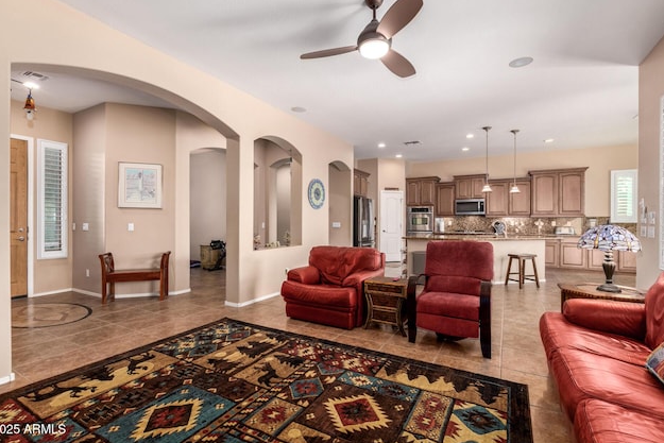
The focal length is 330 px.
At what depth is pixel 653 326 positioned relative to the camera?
2.10 meters

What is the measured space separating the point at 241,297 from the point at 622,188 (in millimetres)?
8726

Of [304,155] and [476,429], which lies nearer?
[476,429]

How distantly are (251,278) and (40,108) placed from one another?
4279mm

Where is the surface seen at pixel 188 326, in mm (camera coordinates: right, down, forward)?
(-1624, 1189, 3696)

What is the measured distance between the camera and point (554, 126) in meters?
6.14

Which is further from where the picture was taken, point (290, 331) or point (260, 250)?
point (260, 250)

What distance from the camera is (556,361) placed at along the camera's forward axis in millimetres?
1962

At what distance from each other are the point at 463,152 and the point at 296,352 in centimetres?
728

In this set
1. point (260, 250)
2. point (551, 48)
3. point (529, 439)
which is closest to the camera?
point (529, 439)

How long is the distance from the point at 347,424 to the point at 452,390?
2.81ft

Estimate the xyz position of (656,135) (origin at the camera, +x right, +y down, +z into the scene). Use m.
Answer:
(3.09, -0.82, 3.15)

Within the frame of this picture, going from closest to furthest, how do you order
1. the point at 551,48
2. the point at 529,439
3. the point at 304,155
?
the point at 529,439
the point at 551,48
the point at 304,155

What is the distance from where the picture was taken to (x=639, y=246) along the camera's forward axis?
2.68 meters

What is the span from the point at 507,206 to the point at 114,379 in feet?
28.9

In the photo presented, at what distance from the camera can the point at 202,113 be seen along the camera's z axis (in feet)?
13.3

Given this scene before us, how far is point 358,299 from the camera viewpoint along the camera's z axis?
3.73 metres

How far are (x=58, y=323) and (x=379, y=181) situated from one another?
7.39 metres

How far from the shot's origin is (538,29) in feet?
9.88

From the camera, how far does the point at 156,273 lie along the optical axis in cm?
491

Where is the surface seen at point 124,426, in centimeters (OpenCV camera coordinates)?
(-121, 120, 191)

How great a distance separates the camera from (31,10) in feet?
8.27
